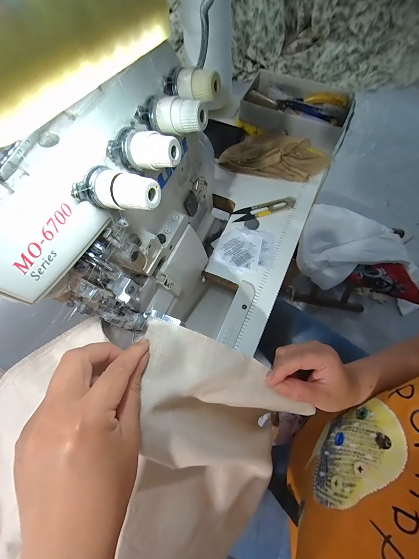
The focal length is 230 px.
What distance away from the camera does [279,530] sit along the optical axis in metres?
0.385

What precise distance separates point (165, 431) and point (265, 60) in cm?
218.8

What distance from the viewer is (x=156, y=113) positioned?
0.157 metres

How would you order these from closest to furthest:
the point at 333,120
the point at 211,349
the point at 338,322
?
the point at 211,349
the point at 333,120
the point at 338,322

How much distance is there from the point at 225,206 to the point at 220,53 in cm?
24.9

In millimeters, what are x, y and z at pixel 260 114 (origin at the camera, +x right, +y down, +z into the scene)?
(87, -284, 396)

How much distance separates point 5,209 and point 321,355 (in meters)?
0.294

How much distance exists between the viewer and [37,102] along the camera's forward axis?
0.177ft

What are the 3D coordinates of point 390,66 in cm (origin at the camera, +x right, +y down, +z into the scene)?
(134.7, -158.3, 171.4)

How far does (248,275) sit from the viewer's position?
1.095ft

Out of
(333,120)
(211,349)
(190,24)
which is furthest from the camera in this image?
(333,120)

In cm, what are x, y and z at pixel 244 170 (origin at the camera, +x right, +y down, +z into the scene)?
(6.1, -18.8, 39.7)

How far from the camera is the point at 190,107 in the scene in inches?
5.86

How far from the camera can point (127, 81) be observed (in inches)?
5.81

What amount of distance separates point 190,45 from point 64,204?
0.403 m

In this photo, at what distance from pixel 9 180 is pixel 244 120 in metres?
0.416

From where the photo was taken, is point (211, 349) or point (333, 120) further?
point (333, 120)

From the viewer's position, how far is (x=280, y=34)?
4.984ft

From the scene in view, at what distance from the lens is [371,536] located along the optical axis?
200mm

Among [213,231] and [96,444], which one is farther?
[213,231]

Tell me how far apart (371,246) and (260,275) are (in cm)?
72.6

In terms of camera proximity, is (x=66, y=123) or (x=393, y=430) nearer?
(x=66, y=123)

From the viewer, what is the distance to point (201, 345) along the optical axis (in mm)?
222
